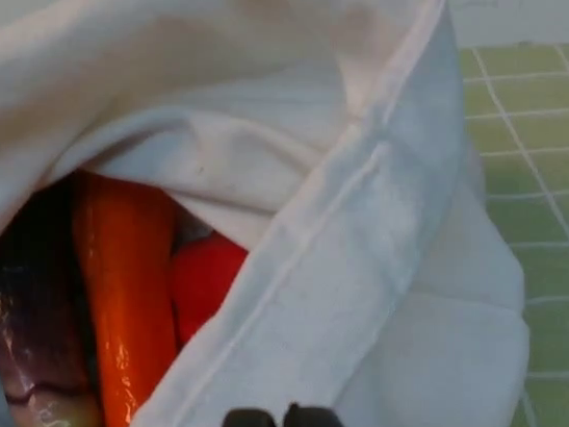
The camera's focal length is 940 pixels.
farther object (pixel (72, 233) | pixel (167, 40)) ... pixel (72, 233)
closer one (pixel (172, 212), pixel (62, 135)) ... pixel (62, 135)
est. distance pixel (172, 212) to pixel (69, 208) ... 37 mm
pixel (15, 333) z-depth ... 303 mm
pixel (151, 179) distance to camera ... 326 mm
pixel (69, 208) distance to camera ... 338 mm
